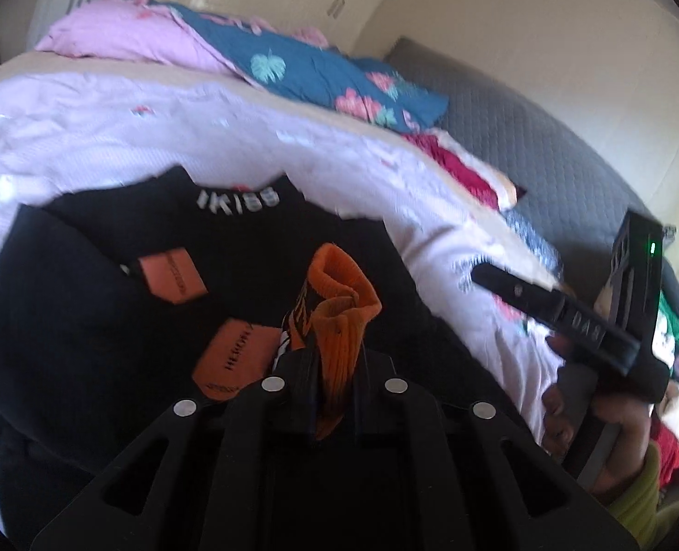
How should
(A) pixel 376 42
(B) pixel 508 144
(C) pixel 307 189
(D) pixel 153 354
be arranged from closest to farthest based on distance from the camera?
(D) pixel 153 354 → (C) pixel 307 189 → (B) pixel 508 144 → (A) pixel 376 42

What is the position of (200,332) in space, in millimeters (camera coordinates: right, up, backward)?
(-92, -39, -172)

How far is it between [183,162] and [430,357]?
345 millimetres

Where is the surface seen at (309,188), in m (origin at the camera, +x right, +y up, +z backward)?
(-0.042, 0.125, -0.395)

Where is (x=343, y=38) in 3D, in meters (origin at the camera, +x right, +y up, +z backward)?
(0.047, 2.328, -2.081)

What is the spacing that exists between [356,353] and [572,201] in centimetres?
141.0

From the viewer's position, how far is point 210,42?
62.2 cm

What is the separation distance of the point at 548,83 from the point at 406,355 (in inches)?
73.31

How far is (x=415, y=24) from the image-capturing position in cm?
164.3

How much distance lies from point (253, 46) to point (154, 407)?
3.272ft

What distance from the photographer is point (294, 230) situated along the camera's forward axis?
0.961 feet

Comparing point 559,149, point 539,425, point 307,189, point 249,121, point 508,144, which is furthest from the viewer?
point 508,144

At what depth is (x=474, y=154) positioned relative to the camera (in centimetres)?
130.2

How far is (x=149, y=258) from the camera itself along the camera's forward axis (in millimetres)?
184

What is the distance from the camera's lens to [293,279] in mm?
246

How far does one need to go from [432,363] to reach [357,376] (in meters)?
0.195

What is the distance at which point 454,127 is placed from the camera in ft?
4.489

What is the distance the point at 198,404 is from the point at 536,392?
1.254 feet

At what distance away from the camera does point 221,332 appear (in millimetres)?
180

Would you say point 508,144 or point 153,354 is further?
point 508,144

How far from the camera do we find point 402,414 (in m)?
0.067

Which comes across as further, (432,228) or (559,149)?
(559,149)

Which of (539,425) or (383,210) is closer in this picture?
(539,425)
